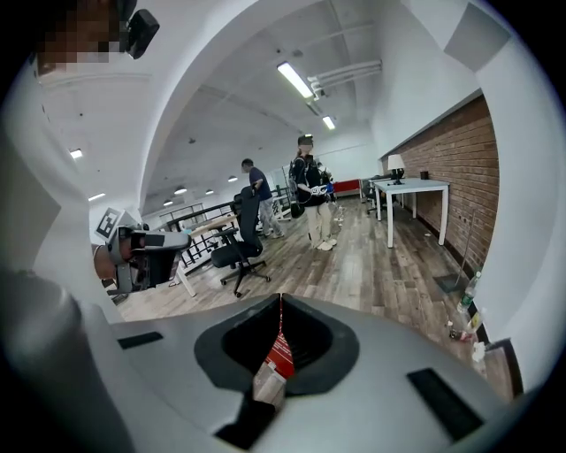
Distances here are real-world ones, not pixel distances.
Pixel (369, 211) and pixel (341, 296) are 2.73 m apart.
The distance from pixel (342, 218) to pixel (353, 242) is 1.36 m.
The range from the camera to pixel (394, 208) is 2.70 m.
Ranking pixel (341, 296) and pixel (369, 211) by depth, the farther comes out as pixel (369, 211).
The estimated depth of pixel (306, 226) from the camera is 3.12 m.
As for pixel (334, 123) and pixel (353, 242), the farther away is pixel (334, 123).
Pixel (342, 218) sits 3.06 m from the camera.
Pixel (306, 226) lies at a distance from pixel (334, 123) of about 4.11 m.
